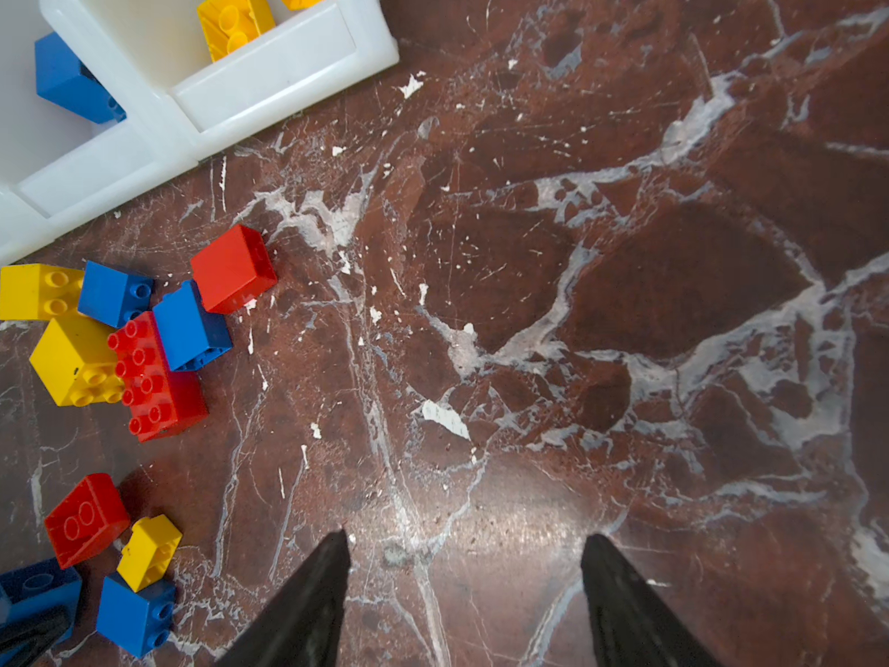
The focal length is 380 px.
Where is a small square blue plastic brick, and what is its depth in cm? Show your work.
Position in the image: (135, 615)
Opposite edges: (98, 611), (171, 621)
Span in pixels = sqrt((171 - 98)^2 + (621 - 611)^2) = 74 px
Actual span: about 4.4 cm
Distance from the camera = focal length * actual span / span in pixels = 380 * 4.4 / 74 = 22.6 cm
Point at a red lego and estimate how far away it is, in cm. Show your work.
Position in the image: (235, 274)
Opposite edges: (200, 292), (265, 248)
Span in pixels = sqrt((265 - 200)^2 + (292 - 248)^2) = 78 px
Actual span: about 4.3 cm
Distance from the camera = focal length * actual span / span in pixels = 380 * 4.3 / 78 = 20.9 cm
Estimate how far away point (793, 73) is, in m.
0.146
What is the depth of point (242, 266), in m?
0.201
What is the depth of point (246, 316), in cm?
21.9
